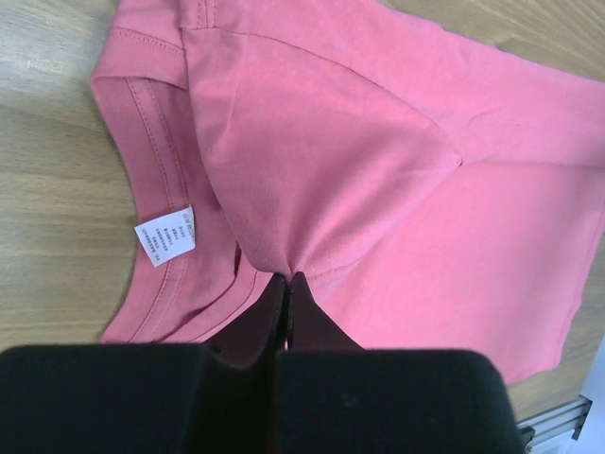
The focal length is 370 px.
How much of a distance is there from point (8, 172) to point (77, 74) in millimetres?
58

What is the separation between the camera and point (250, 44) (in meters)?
0.204

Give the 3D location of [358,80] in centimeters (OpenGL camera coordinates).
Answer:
(3.5, 9.9, -24.3)

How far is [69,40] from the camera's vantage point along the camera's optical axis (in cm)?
17.4

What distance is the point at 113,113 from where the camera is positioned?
190 mm

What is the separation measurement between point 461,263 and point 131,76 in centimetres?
33.9

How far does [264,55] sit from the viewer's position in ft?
0.687

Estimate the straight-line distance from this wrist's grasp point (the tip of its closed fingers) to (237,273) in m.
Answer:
0.106

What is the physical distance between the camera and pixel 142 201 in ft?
0.691

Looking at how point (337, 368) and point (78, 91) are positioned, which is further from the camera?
point (78, 91)

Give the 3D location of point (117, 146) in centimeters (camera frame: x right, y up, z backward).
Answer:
(-10.0, 4.6, -19.6)

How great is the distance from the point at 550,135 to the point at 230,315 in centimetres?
36.0

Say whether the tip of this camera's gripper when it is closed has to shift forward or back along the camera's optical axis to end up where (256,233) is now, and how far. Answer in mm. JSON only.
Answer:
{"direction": "forward", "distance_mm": 26}

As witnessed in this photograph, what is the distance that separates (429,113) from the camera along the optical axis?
0.905 ft

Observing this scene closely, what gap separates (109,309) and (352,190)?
16.3 cm

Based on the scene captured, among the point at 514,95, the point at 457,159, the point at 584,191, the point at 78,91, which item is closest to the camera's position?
the point at 78,91

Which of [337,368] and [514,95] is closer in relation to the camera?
[337,368]

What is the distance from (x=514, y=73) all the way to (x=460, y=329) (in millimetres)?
270

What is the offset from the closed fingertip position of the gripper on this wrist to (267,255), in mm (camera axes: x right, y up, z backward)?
(-11, 8, -21)

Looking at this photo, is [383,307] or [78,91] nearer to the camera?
[78,91]

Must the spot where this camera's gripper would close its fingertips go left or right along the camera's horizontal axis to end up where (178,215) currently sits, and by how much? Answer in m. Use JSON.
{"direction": "left", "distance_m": 0.069}

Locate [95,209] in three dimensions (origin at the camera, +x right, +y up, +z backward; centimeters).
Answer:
(-11.4, 1.2, -20.0)

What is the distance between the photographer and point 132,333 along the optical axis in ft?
0.751

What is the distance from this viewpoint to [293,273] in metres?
0.141

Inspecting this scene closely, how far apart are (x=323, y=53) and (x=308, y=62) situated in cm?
1.2

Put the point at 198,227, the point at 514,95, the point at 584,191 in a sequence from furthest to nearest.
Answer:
the point at 584,191 > the point at 514,95 > the point at 198,227

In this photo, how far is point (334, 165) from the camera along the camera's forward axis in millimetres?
235
